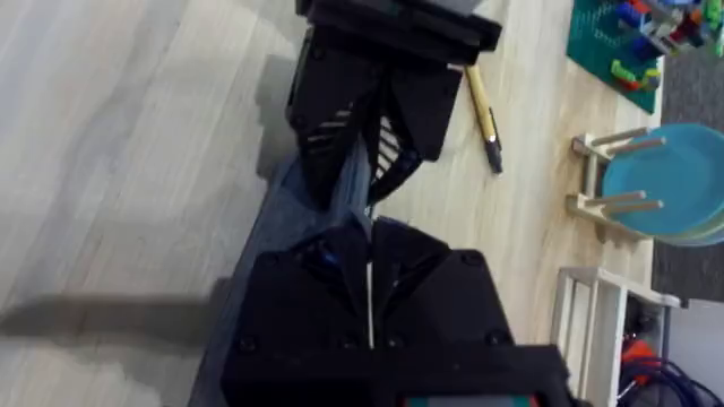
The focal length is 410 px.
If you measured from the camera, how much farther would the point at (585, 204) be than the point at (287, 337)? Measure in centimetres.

31.0 cm

